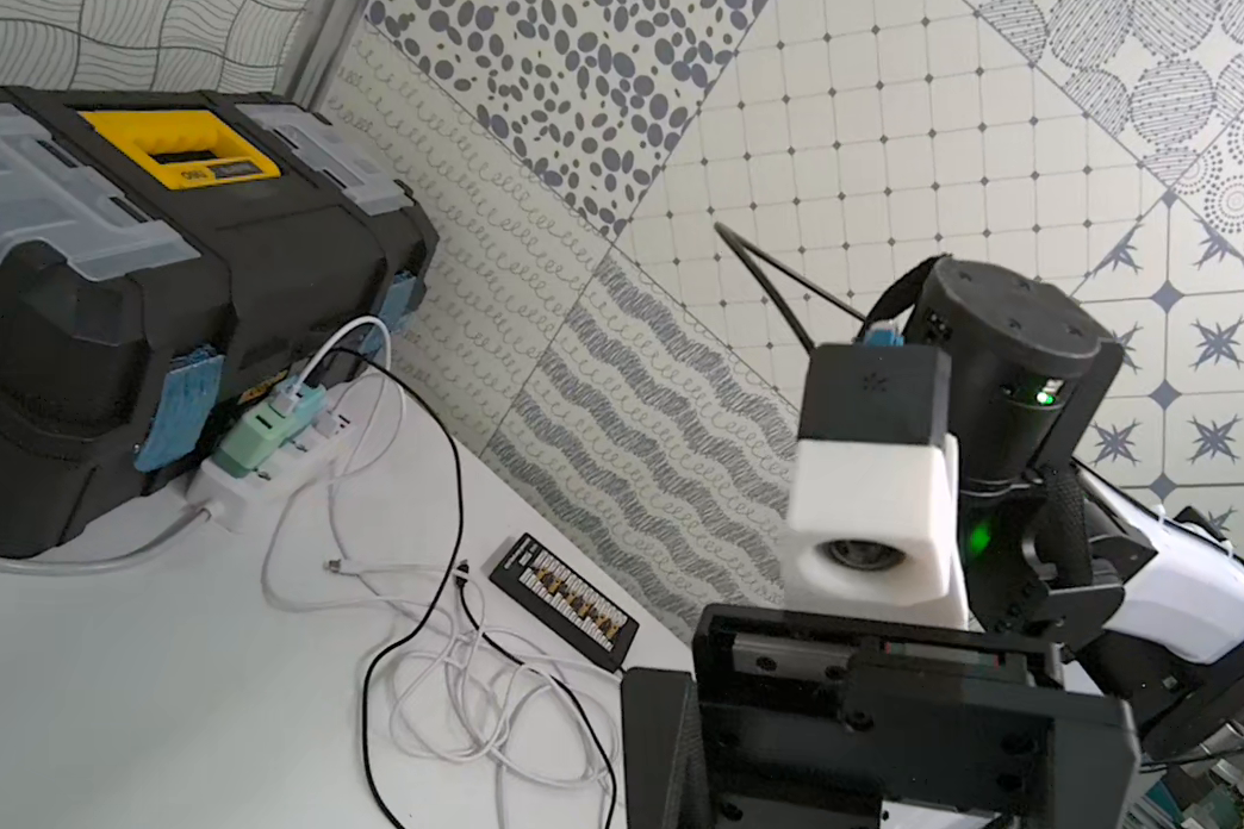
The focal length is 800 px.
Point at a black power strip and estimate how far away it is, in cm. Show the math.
Position in the image: (530, 575)
Opposite edges: (506, 554), (627, 652)
Size in pixels = √((627 - 506)² + (652 - 554)²) = 156 px
Real size ≈ 14.3 cm
Depth = focal length × real size / size in pixels = 800 × 14.3 / 156 = 73.3 cm
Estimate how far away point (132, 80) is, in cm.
66.2
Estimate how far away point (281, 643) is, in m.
0.55
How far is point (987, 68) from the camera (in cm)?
67.3
